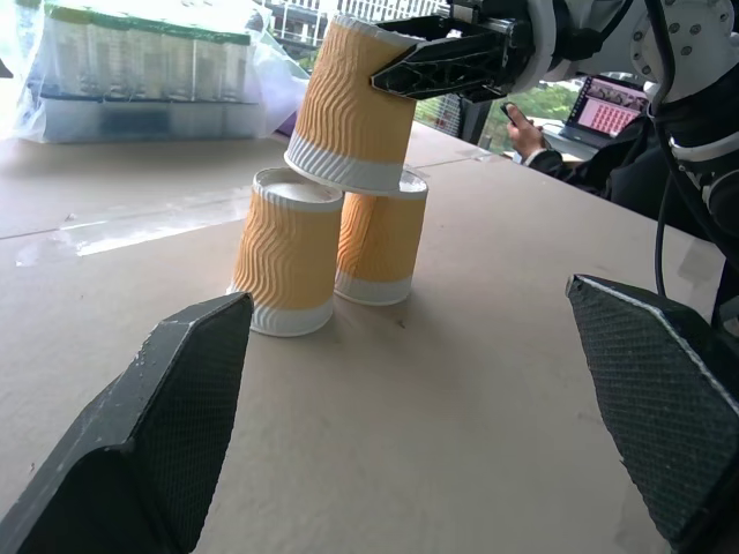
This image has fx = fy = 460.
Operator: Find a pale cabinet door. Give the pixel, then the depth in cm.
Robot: Not in view.
